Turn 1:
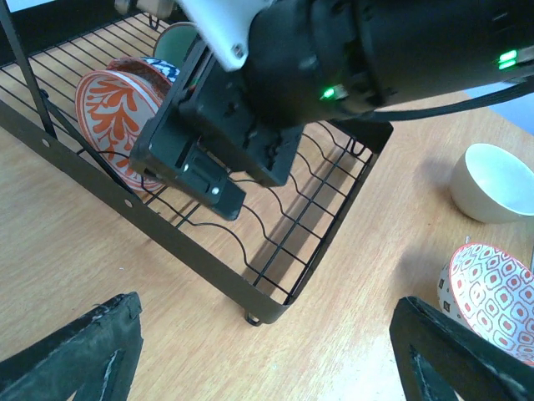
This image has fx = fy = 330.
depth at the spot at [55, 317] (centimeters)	26.0
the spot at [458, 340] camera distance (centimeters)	6.5
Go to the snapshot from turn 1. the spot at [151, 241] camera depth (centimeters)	31.4
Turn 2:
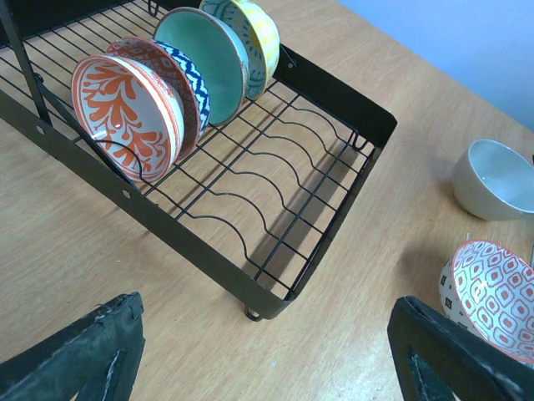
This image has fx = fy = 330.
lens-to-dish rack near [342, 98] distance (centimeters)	41.5
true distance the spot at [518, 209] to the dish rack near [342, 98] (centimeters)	24.5
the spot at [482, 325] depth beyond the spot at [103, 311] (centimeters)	25.9
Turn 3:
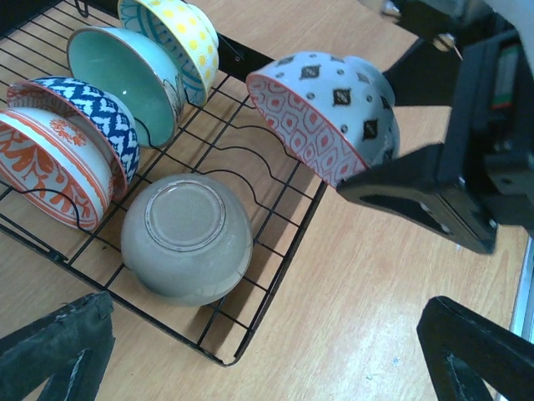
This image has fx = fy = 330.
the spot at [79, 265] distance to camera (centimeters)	29.4
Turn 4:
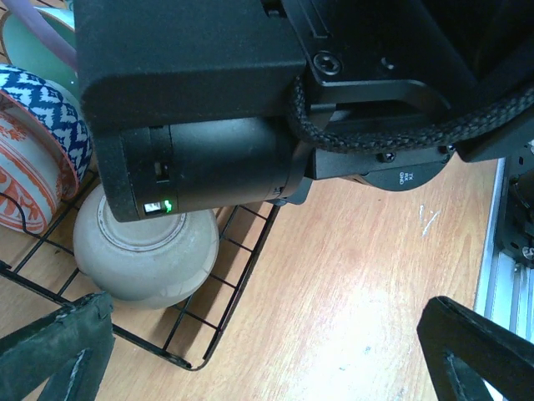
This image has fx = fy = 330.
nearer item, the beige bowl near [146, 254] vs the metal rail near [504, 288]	beige bowl
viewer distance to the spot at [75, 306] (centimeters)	7.9
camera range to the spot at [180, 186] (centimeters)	9.1
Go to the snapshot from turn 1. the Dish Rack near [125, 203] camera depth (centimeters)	27.5
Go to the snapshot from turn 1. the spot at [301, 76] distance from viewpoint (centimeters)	13.0
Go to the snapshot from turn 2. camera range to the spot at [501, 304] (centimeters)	35.0
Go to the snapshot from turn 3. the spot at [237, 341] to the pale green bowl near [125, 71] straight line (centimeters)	27.4
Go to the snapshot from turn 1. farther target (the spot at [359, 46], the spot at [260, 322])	spot at [260, 322]
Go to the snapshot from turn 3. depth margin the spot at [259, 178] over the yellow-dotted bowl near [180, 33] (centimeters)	7.7
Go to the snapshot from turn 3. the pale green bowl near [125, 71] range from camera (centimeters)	31.4
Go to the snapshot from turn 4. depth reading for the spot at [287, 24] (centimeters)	7.8
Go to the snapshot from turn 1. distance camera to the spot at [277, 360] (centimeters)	28.4
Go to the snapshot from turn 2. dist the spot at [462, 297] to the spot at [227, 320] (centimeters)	25.7
